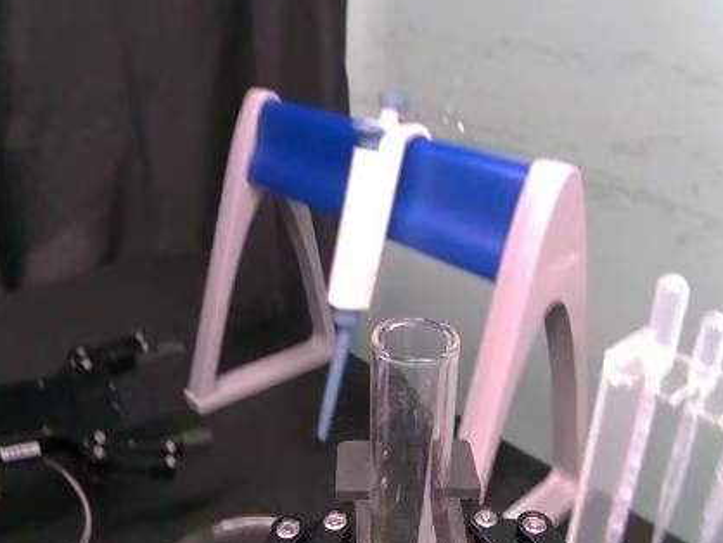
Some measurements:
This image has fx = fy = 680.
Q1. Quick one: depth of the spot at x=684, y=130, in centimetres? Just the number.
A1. 68.4

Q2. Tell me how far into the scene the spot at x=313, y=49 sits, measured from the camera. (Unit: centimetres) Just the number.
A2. 90.3

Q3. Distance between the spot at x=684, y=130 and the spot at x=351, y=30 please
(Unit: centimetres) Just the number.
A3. 48.4

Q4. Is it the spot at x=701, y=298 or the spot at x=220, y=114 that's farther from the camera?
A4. spot at x=220, y=114

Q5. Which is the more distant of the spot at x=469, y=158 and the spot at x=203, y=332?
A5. spot at x=203, y=332

